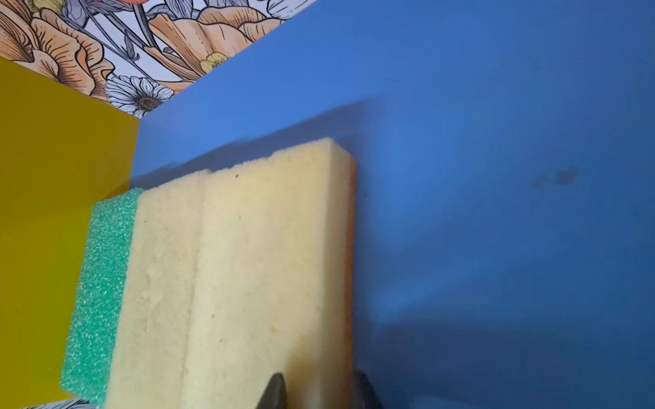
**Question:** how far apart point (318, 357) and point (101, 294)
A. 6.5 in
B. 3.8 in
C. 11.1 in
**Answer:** A. 6.5 in

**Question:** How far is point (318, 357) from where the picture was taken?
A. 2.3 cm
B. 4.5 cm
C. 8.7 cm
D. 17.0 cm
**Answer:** C. 8.7 cm

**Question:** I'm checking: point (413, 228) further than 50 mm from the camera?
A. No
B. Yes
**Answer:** B. Yes

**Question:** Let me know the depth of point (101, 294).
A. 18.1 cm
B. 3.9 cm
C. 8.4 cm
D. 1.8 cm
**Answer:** A. 18.1 cm

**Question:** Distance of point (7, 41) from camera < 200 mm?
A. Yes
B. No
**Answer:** B. No

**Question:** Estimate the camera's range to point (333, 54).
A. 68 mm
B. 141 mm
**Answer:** B. 141 mm

